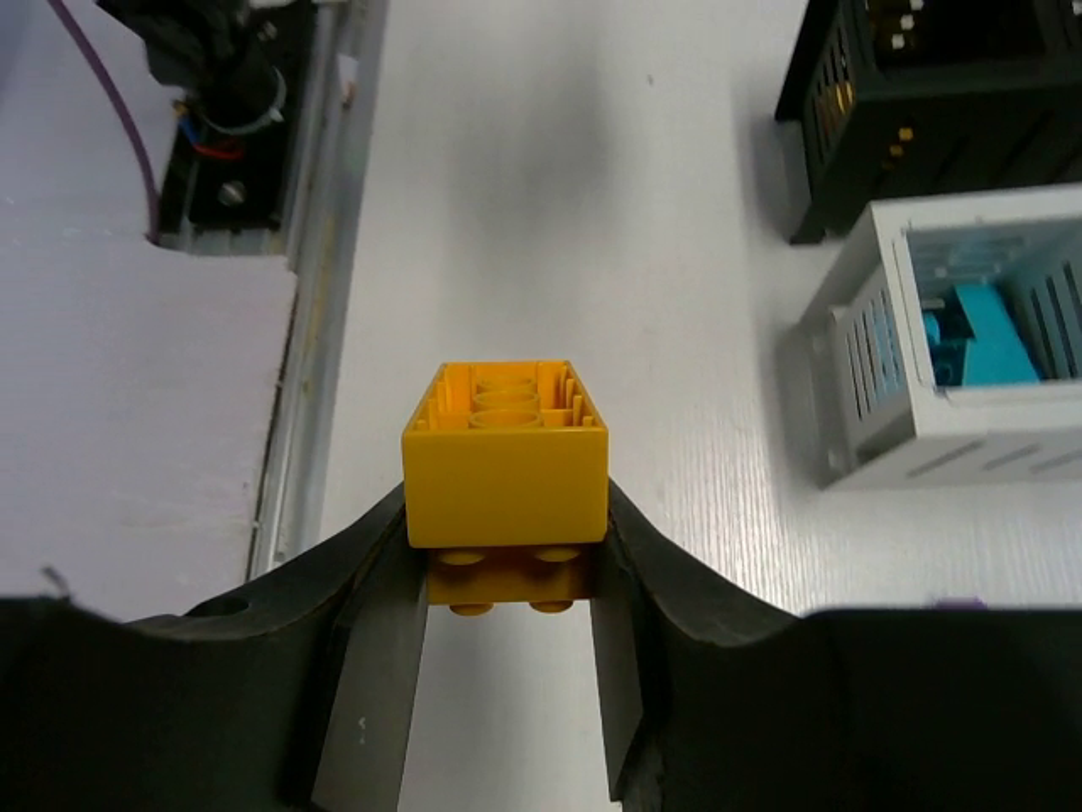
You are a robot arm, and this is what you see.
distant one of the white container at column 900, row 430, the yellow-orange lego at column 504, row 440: The white container.
